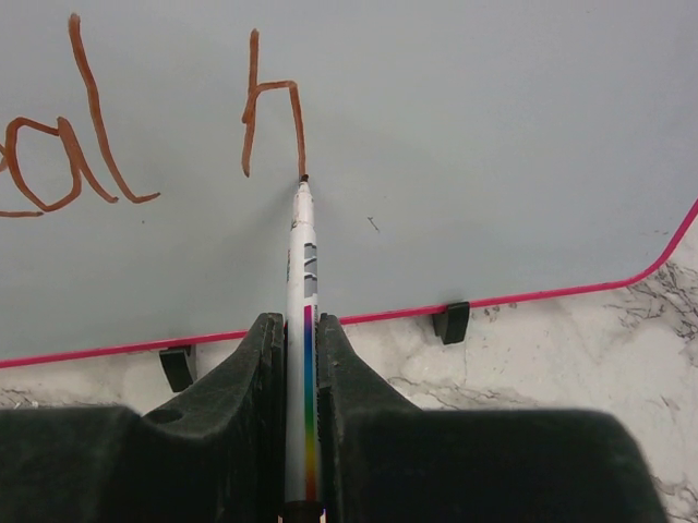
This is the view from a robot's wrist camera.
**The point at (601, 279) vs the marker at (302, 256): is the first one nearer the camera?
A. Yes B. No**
B

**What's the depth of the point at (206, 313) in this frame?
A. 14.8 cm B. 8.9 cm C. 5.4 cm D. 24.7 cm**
D

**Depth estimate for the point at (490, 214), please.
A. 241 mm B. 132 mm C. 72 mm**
A

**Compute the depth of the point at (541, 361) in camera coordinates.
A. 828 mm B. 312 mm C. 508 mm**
B

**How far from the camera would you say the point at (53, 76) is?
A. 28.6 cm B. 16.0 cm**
B

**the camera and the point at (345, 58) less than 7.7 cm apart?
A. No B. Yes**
A

